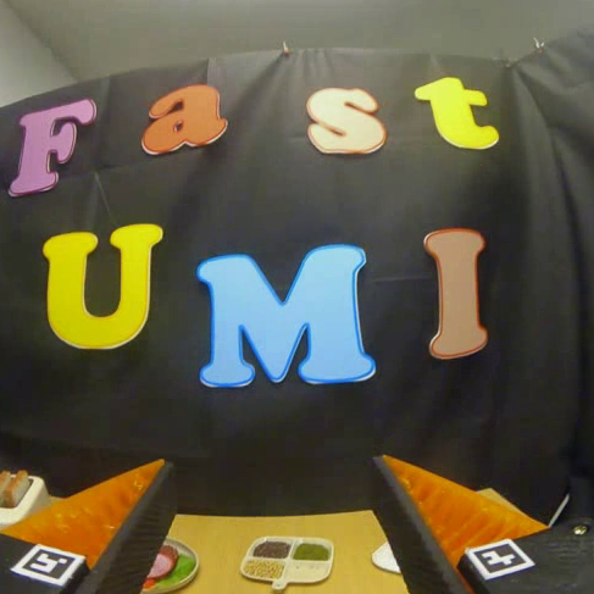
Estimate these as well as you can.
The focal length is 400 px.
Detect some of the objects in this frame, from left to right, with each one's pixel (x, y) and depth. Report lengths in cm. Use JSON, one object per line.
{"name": "yellow letter U", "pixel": [67, 254], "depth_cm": 81.9}
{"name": "white divided food tray", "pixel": [281, 572], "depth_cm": 54.2}
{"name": "blue letter M", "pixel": [321, 303], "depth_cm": 80.5}
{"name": "brown letter I", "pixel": [455, 251], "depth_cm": 80.5}

